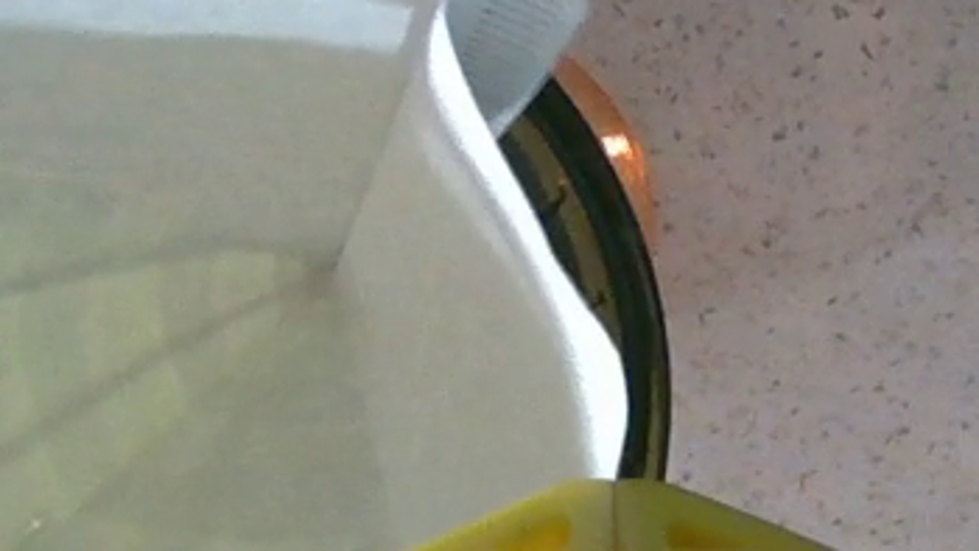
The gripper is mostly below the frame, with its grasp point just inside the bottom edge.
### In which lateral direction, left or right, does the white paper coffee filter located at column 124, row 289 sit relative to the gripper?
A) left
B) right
A

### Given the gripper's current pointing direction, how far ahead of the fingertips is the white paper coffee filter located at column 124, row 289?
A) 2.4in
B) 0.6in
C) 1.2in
A

